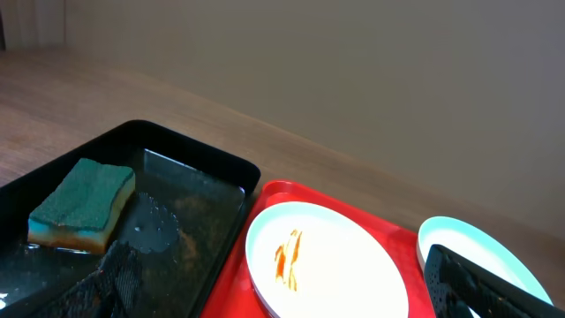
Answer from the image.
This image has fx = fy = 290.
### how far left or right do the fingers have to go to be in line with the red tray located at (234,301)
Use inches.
Left 1.7 inches

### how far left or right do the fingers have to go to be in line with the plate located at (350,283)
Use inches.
Right 2.9 inches

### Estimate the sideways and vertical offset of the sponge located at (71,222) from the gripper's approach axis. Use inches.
Left 6.9 inches / down 3.0 inches

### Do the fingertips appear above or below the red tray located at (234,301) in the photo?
Above

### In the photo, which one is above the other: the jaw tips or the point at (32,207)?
The point at (32,207)

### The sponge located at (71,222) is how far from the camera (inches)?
9.2 inches

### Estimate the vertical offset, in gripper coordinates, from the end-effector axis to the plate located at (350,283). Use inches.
Down 7.4 inches

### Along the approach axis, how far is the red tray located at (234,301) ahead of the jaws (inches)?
4.0 inches

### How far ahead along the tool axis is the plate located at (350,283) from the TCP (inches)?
6.0 inches

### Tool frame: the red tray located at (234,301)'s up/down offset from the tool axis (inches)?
Down 6.1 inches

